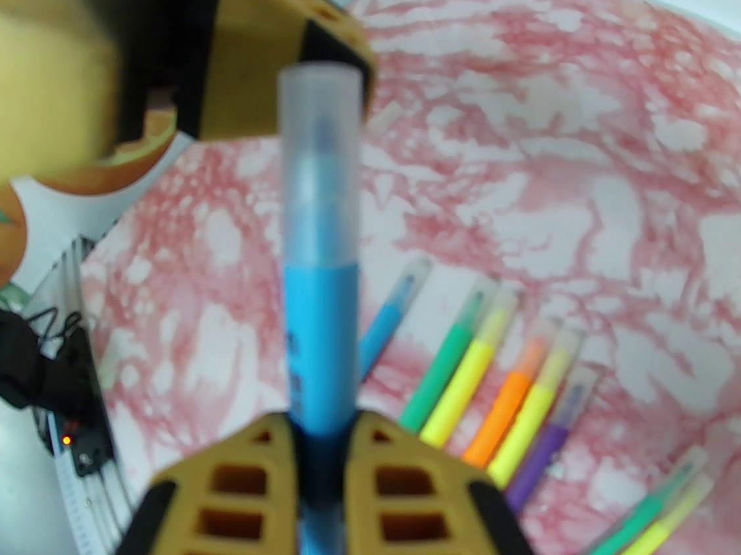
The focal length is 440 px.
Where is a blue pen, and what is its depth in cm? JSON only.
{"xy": [320, 334], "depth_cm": 7.8}
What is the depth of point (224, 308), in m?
0.38
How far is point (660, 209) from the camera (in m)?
0.23
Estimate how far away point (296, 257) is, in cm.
7.8
